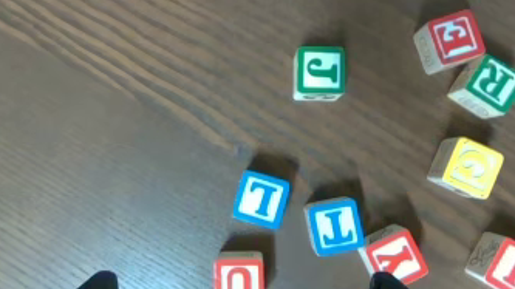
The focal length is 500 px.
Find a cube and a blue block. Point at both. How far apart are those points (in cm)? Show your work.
Cube: at (466, 169), depth ≈ 30.8 cm
Blue block: at (262, 193), depth ≈ 31.1 cm
Gap across the image ≈ 12.7 cm
Depth gap = 31.1 - 30.8 = 0.3 cm
Total distance = √(gap across the image² + depth gap²) = √(12.7² + 0.3²) = 12.7 cm
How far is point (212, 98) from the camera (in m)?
0.349
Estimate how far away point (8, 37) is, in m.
0.359
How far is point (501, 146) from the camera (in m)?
0.339
